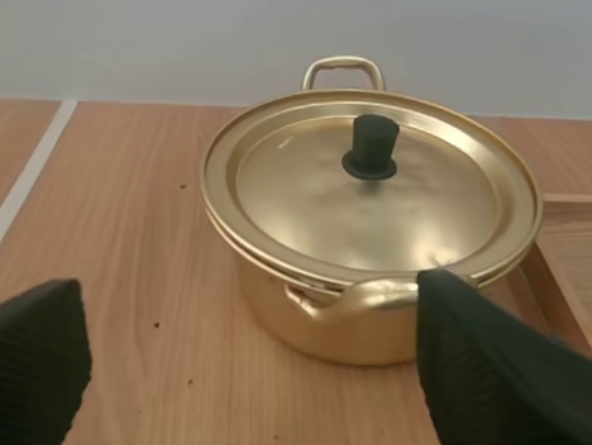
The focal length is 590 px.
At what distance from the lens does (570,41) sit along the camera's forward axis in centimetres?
46.4

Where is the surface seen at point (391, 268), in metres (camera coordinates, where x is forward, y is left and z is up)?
(0.248, -0.040, -0.019)

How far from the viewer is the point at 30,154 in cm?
42.4

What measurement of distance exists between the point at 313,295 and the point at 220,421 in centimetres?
7.2

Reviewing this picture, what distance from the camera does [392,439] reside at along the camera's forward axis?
26.4 cm

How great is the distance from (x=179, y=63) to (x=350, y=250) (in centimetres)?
28.3

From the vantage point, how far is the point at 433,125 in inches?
13.40

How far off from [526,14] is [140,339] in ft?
1.229

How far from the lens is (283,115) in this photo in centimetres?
33.6

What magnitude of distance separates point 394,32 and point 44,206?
11.35 inches

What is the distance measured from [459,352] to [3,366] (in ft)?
0.235

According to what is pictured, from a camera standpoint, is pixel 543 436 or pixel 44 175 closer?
pixel 543 436

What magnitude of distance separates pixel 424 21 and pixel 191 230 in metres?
0.249

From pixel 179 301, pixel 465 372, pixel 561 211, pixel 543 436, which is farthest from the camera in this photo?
pixel 561 211

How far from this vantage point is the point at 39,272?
332mm

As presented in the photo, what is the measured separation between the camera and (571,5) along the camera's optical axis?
0.445 m

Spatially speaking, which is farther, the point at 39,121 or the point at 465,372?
the point at 39,121

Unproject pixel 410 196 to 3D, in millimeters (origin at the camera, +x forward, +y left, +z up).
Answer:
(278, -55, 13)

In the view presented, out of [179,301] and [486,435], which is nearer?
[486,435]

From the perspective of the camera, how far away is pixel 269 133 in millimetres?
328

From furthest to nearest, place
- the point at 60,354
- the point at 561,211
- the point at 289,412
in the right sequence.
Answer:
the point at 561,211 > the point at 289,412 > the point at 60,354

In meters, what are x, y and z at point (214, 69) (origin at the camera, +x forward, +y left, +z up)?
(0.473, 0.067, 0.125)

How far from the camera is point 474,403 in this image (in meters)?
0.088
